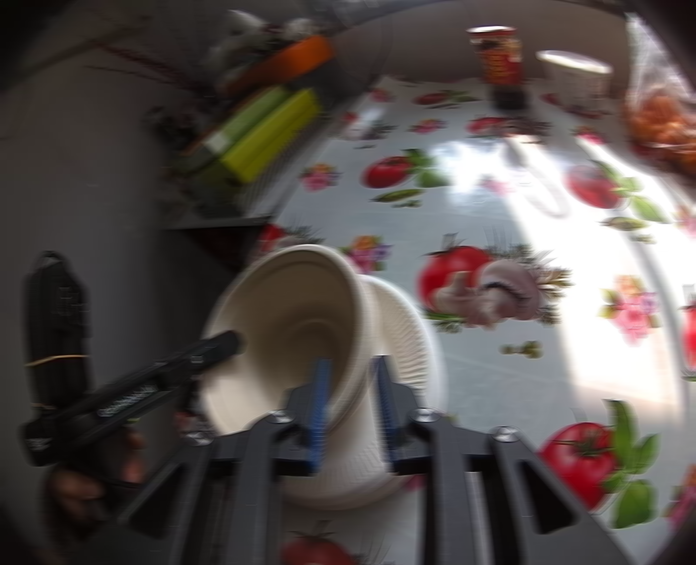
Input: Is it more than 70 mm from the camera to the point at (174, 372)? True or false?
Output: true
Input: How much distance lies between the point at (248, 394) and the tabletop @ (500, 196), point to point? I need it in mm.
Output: 276
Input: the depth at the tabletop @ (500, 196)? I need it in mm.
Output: 212
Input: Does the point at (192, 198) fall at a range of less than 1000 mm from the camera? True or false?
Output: true
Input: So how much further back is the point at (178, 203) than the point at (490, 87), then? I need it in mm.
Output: 505
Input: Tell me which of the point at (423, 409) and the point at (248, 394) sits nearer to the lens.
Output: point at (423, 409)
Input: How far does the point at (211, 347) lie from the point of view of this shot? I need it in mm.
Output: 147
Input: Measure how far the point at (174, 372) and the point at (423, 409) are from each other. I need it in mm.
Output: 123
